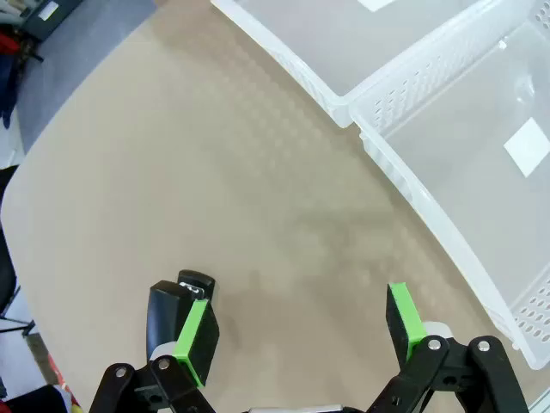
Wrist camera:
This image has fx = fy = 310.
Input: What's the straight distance from the surface at (45, 248) over to the surface at (240, 126)? Round it. Reply in plain English.
Output: It's about 11 inches.
Input: Camera distance of the surface at (88, 71)? Round it. Reply in plain English.
Output: Estimated at 61 inches.
Input: Which lies at a shorter distance from the camera: the surface at (164, 148) or the surface at (455, 86)? Reply in plain English.
Output: The surface at (455, 86) is closest.
Input: Check if the surface at (45, 248) is closer to camera than the surface at (287, 271). Answer yes or no.
Output: no
Input: Camera-to-surface at (240, 126) range? Round it. Reply in plain English.
Output: 11 inches or so.
Input: Distance from the surface at (88, 71) to the surface at (164, 148)? Round it. Reply in plain English.
Output: It's about 72 inches.
